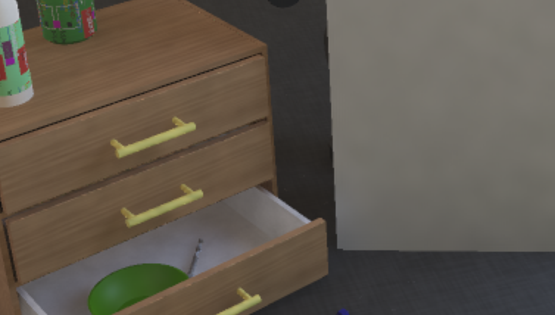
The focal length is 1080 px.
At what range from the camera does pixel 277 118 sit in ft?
6.313

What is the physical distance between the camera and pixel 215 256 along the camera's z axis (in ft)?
5.113

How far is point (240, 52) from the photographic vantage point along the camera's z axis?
1439 millimetres

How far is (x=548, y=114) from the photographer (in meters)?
1.412

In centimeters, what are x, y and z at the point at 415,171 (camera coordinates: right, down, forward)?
(19.0, 2.0, 148.5)

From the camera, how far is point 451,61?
1.392 metres

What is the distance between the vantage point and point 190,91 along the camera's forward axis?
1399 mm

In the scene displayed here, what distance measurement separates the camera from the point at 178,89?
138.7 cm

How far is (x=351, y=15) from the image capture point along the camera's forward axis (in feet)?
4.524

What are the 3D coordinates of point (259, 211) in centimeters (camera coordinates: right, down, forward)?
(-2.5, 7.7, 159.0)

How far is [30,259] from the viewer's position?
136.2 centimetres
